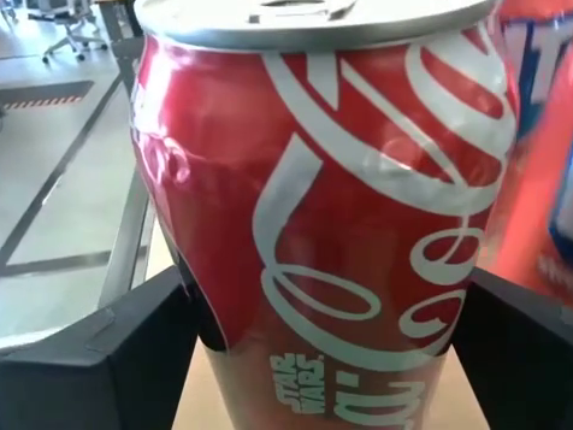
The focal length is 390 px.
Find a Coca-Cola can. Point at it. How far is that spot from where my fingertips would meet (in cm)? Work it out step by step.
Where the fingertips would meet: at (332, 279), depth ~ 10.9 cm
Coca-Cola can: at (325, 117), depth ~ 5.4 cm
Forward = object depth - fingertip depth = 5.4 - 10.9 = -5.5 cm
Right of the fingertips ~ -0.6 cm
Down from the fingertips ~ -3.2 cm
Total distance = sqrt(forward**2 + right**2 + down**2) = sqrt((-5.5)**2 + (-0.6)**2 + (-3.2)**2) = 6.4 cm
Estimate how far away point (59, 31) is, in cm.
393.5
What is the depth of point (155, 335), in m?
0.073
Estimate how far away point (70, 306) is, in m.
1.400
